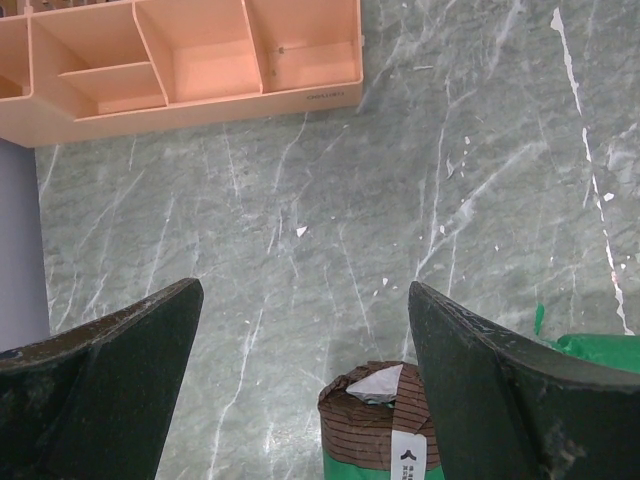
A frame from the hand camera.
The surface at (481,162) — depth? Answer in a sentence.
The picture puts the surface at (481,162) at a depth of 34.4cm.

The surface at (116,200) — depth? Answer in a sentence.
The picture puts the surface at (116,200) at a depth of 36.4cm.

The surface at (320,352) — depth? Answer in a sentence.
The picture puts the surface at (320,352) at a depth of 34.1cm.

